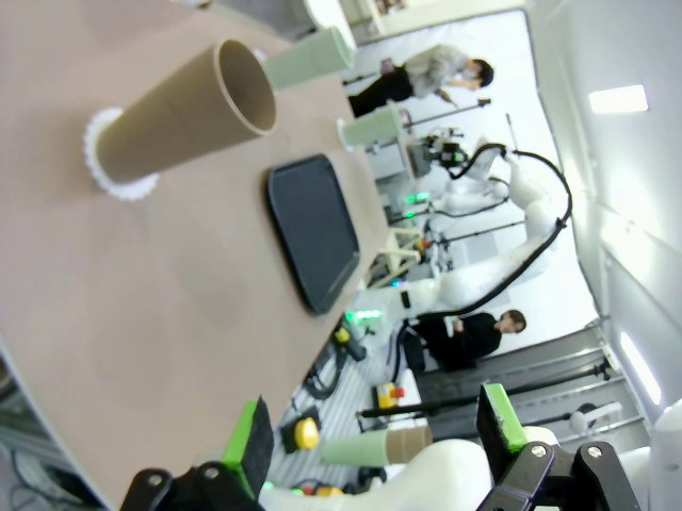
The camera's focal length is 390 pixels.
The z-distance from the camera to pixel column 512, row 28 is 116.9 inches.
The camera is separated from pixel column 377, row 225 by 46.6 inches.
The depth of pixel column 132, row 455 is 10.6 inches.
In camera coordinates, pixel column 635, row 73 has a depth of 80.2 inches.
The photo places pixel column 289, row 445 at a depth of 29.2 inches.
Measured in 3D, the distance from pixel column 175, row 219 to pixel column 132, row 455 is 9.6 inches.
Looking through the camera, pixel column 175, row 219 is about 15.5 inches away.
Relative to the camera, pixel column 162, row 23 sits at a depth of 16.0 inches.
